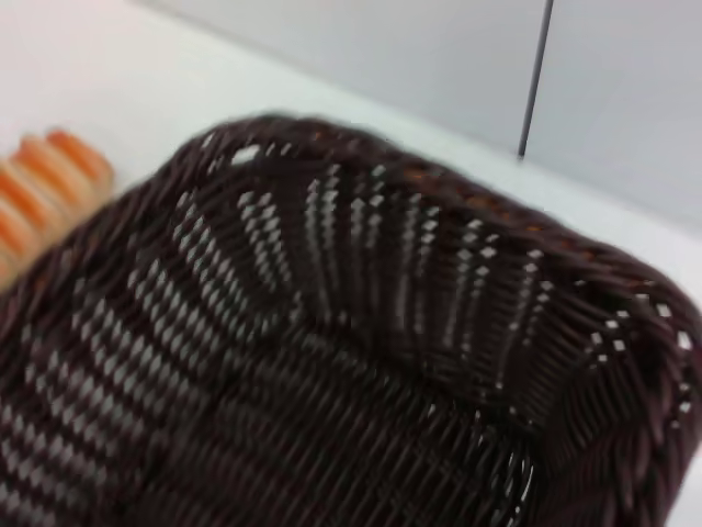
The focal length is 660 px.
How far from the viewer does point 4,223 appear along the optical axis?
335 millimetres

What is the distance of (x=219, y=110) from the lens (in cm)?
43.3

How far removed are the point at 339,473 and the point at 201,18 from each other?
34.2 centimetres

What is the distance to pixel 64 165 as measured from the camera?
36.0 centimetres

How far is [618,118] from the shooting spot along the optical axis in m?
0.32

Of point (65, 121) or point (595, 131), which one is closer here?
point (595, 131)

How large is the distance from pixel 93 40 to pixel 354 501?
0.39m

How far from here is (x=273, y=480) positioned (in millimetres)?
279

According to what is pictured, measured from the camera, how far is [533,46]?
321 mm

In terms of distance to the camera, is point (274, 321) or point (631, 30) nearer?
point (631, 30)

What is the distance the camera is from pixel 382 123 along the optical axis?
1.372 ft

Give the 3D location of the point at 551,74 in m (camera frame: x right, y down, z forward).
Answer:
(0.094, -0.093, 0.326)

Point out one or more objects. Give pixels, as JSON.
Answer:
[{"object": "basket", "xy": [329, 373]}]

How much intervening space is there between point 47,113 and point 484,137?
28.2 cm

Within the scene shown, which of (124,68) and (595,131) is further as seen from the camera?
(124,68)

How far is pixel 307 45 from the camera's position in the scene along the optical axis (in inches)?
16.60

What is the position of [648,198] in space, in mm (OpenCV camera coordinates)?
(150, -35, 347)

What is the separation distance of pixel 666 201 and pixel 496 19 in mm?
126
